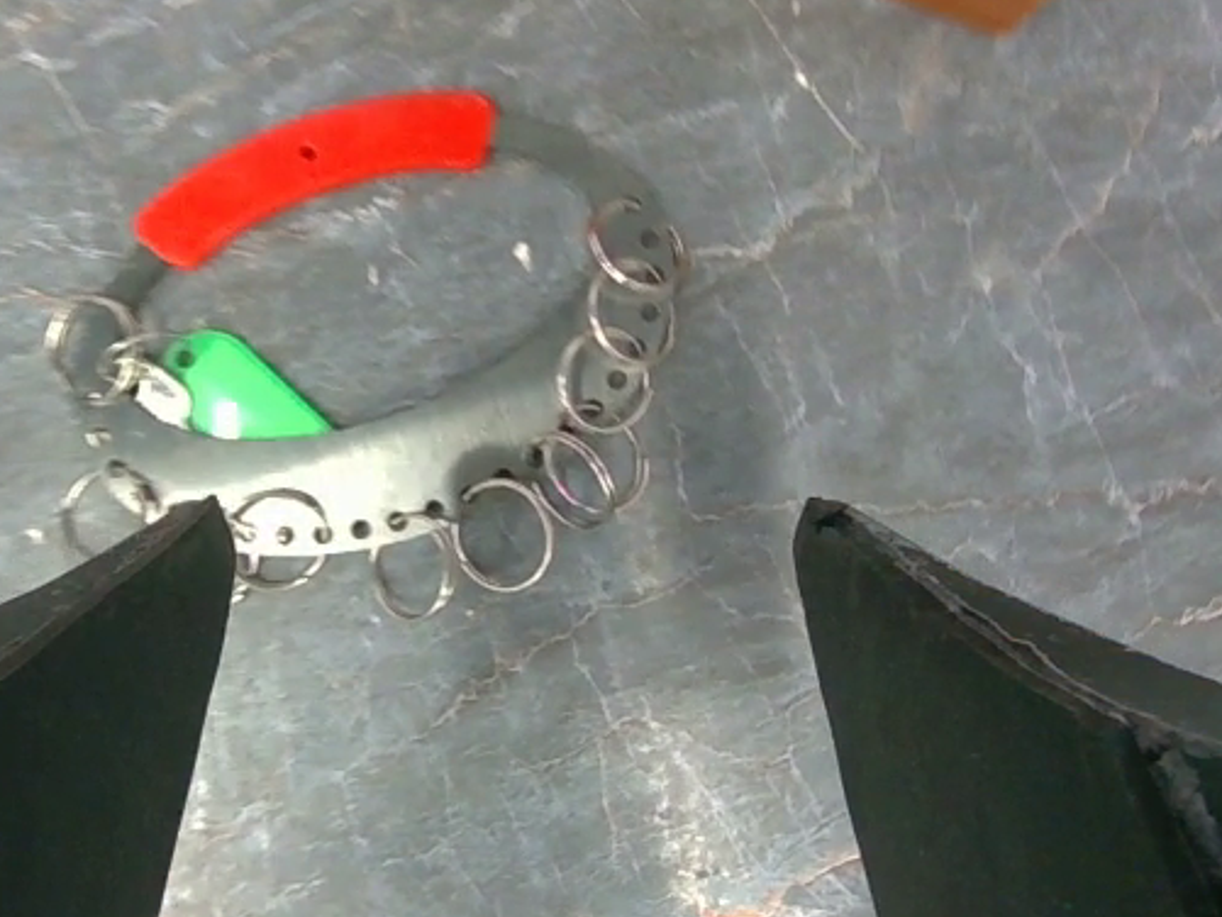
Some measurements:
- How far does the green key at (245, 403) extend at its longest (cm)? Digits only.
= 3.1
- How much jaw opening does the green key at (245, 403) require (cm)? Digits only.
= 2.0
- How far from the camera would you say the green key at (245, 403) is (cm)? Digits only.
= 22.9
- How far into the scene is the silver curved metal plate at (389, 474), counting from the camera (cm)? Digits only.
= 22.7
